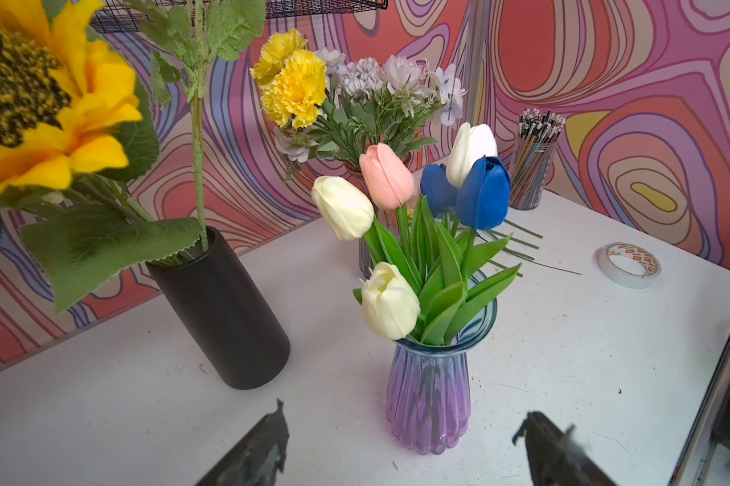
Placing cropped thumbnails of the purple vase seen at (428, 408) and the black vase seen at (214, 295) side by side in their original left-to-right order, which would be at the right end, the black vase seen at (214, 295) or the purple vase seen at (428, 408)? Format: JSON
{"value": "the purple vase"}

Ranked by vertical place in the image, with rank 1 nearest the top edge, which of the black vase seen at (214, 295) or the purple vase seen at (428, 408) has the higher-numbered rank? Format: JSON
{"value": "the purple vase"}

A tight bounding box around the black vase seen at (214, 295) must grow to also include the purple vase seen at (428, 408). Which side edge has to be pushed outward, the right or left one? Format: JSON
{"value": "right"}

